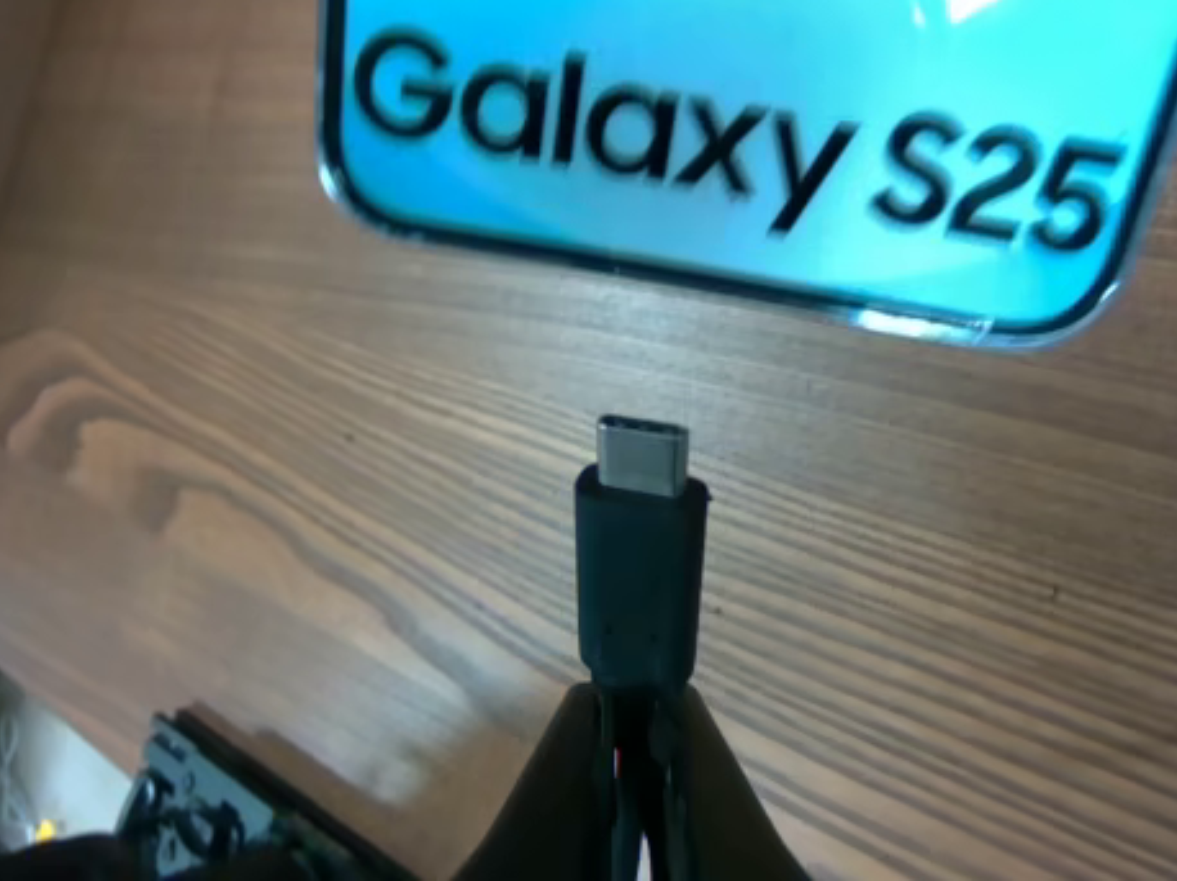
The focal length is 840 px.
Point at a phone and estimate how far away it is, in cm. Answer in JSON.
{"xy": [851, 137], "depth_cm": 6.7}
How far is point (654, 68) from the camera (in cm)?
6.7
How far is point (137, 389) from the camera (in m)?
0.557
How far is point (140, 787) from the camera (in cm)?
45.5
